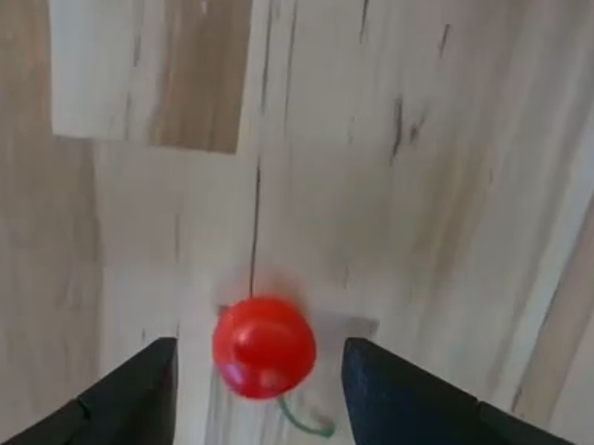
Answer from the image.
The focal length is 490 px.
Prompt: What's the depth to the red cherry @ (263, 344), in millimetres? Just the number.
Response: 120

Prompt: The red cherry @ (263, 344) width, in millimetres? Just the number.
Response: 25

